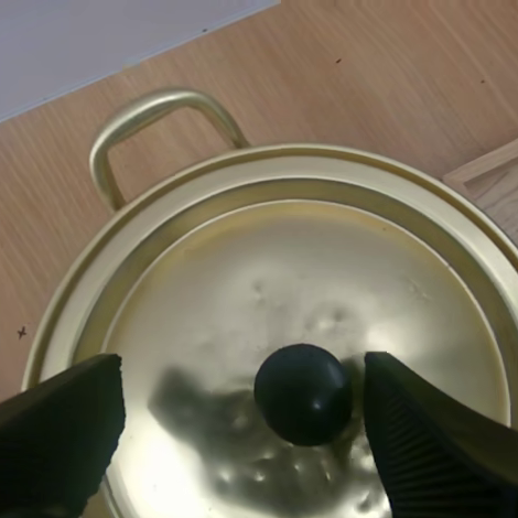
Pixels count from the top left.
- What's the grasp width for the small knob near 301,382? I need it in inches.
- About 1.0 in across.
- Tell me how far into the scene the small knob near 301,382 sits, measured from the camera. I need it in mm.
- It's about 106 mm away.
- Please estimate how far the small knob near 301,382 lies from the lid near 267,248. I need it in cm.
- Close to 5.4 cm.
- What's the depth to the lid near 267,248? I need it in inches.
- Approximately 5.7 in.
